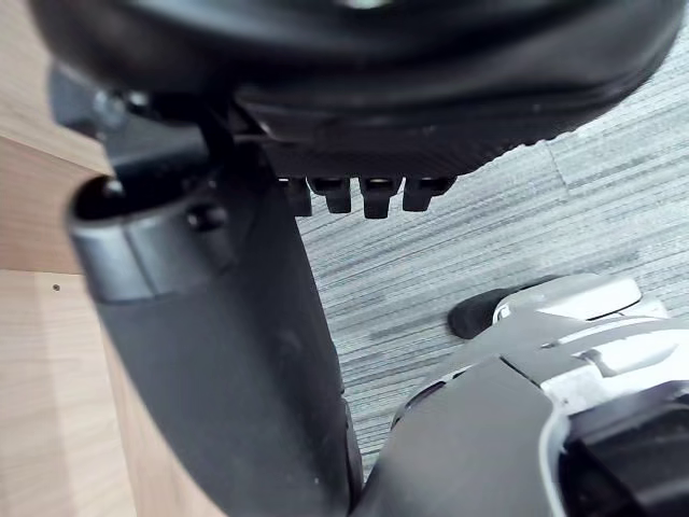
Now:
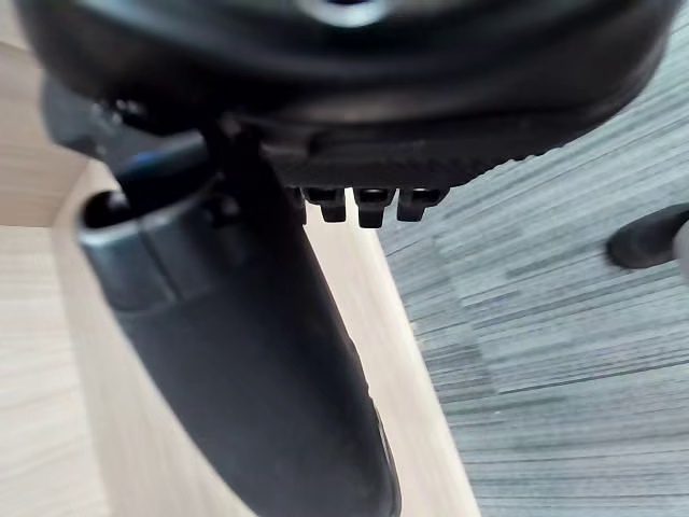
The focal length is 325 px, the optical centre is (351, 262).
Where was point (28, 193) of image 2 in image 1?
out of view
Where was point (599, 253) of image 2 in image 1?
[442, 323]
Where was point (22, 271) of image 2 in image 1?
out of view
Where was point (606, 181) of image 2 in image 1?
[449, 262]
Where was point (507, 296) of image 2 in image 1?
[370, 357]
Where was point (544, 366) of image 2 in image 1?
hidden
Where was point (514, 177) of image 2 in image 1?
[380, 248]
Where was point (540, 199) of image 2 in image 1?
[400, 271]
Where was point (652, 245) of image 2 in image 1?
[480, 320]
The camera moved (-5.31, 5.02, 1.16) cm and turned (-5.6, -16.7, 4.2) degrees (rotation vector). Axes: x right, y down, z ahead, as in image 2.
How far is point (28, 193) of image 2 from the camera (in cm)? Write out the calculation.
In image 1: out of view, so can't triangulate
Depth by eye ≈ 43.6 cm
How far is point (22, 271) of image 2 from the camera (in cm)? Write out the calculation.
In image 1: out of view, so can't triangulate
Depth by eye ≈ 50.3 cm
